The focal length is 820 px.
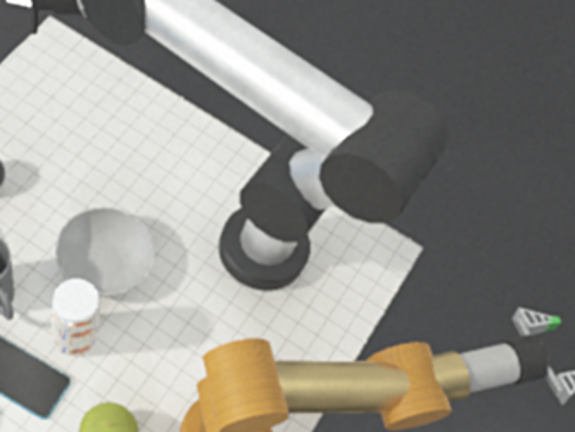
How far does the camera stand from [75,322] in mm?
1042

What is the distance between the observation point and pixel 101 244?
1246 millimetres

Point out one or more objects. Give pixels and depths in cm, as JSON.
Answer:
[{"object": "phone", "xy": [14, 374], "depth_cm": 110.4}]

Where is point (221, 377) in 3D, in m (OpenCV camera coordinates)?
(-0.075, 0.183, 0.923)

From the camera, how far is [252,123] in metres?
2.28

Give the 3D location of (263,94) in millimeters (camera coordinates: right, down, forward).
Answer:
(-33, -148, 1037)

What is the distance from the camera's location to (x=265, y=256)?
1247 millimetres

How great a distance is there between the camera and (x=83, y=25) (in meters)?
2.30

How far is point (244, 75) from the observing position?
1.04 meters

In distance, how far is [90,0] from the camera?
111.3 cm

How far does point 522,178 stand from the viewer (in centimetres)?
240.9
